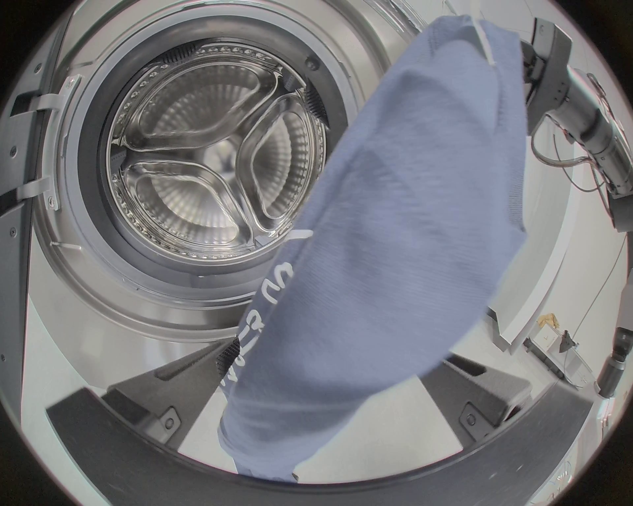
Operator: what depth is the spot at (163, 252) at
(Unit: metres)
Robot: 0.19 metres.
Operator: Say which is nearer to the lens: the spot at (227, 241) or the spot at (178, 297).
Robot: The spot at (178, 297).
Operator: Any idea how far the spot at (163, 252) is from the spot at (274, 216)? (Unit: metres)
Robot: 0.35 metres.
